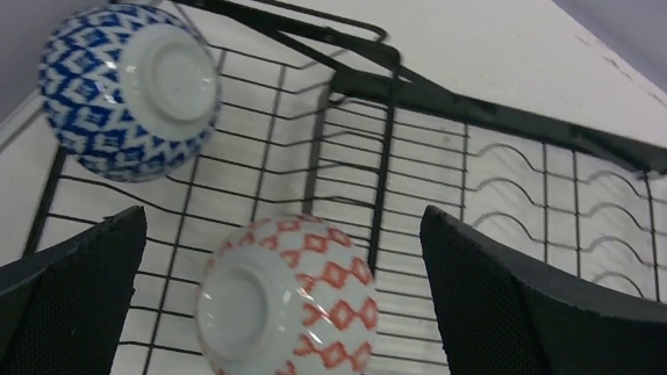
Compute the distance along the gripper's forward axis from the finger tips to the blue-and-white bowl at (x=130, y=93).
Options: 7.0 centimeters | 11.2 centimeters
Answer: 11.2 centimeters
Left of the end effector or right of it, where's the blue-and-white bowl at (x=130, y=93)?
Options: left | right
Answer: left
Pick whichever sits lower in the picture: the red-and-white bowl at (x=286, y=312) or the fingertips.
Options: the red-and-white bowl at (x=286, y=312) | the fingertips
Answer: the red-and-white bowl at (x=286, y=312)
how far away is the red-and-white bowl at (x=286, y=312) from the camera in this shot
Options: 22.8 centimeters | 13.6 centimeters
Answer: 22.8 centimeters
